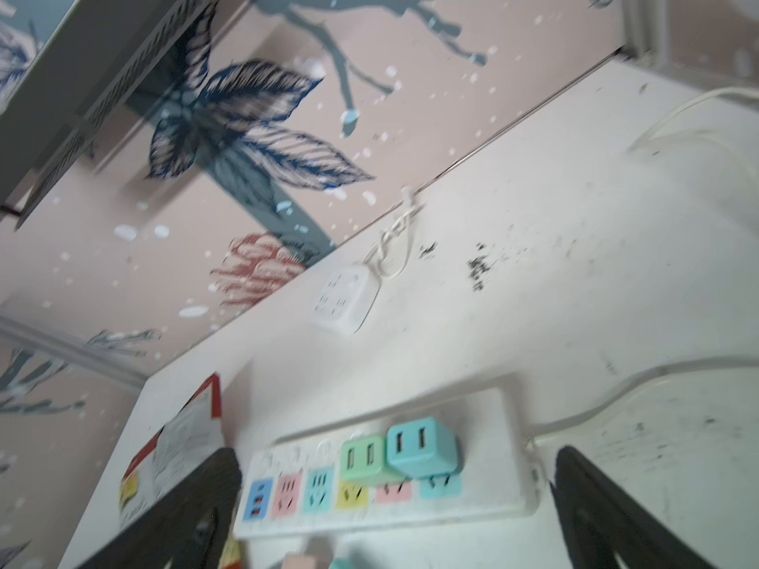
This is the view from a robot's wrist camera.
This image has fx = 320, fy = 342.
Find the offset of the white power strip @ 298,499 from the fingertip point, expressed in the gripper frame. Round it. left 9 centimeters; down 22 centimeters; forward 12 centimeters
